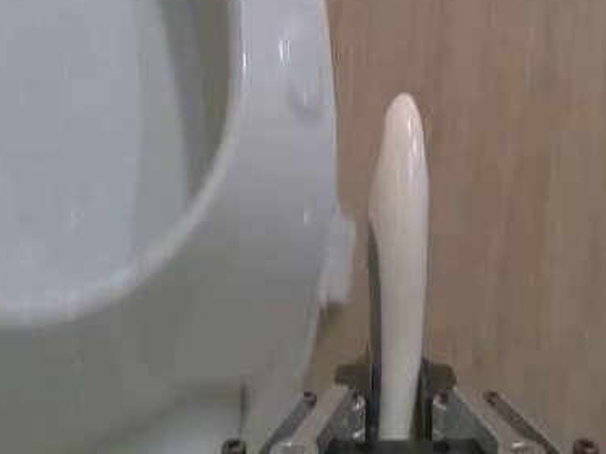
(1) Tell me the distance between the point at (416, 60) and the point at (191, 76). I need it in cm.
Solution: 44.7
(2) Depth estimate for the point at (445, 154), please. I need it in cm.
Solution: 68.3
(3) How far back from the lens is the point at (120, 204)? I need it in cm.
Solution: 35.0
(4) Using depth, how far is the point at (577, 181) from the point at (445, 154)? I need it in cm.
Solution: 18.0
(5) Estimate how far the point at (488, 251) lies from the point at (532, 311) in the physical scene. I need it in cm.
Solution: 7.7
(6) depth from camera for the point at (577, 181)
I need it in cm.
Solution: 54.9
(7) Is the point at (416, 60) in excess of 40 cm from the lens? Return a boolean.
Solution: True
